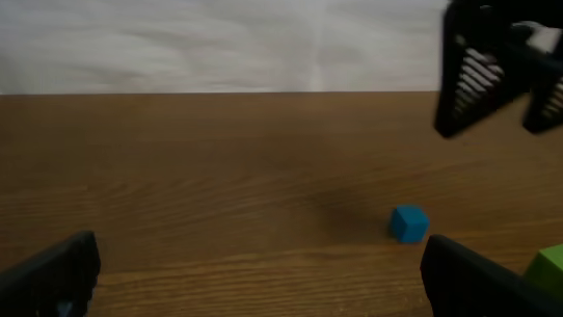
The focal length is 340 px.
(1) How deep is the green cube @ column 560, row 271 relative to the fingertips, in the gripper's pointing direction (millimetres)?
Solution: About 96 millimetres along the axis.
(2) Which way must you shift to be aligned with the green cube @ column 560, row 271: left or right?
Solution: Should be right.
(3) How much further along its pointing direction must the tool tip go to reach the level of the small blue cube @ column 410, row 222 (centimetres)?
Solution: Still 19.8 centimetres.
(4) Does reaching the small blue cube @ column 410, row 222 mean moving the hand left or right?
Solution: Looks like right.
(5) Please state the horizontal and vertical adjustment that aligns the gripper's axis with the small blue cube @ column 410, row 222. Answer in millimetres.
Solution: The gripper should go 142 millimetres right and 158 millimetres down.
